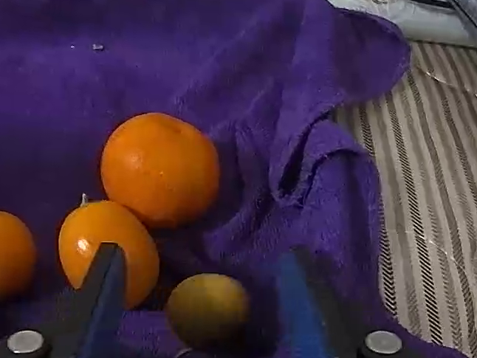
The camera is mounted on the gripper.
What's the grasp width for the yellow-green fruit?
Approx. 1.0 inches
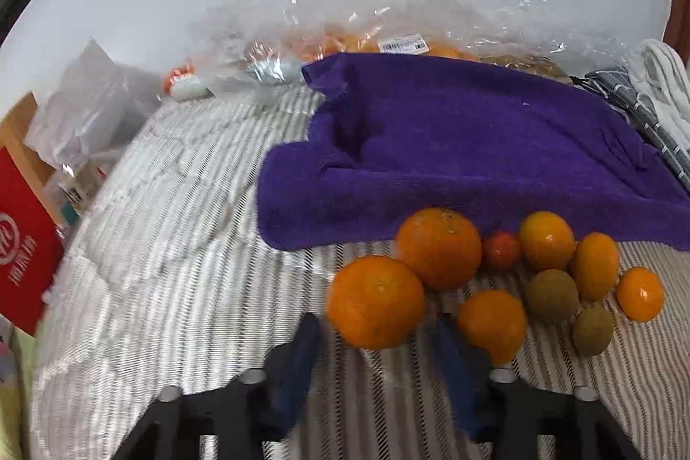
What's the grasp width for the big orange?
Approx. 1.5 inches
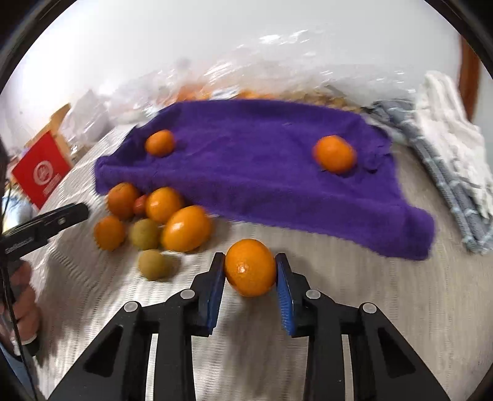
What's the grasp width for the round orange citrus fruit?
Approx. 1.1 inches
